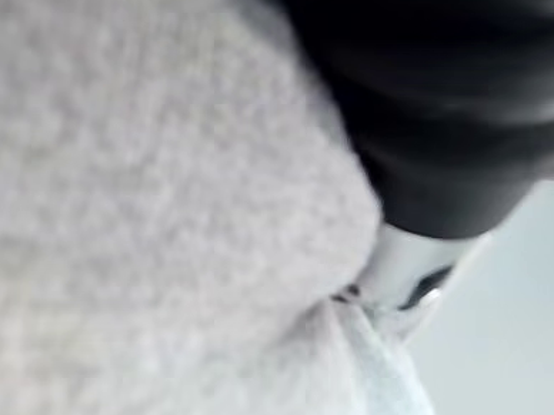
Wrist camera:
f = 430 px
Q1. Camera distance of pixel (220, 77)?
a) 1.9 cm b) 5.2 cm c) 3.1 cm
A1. b) 5.2 cm

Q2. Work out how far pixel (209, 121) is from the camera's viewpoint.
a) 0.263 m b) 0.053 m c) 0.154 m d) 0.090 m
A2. b) 0.053 m

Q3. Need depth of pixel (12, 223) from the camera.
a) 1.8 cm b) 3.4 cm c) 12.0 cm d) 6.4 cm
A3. d) 6.4 cm

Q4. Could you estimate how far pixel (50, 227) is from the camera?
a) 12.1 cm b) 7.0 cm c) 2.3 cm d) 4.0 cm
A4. b) 7.0 cm

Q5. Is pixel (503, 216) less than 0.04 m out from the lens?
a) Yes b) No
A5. b) No

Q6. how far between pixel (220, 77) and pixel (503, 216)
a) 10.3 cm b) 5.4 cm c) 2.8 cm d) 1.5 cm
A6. b) 5.4 cm

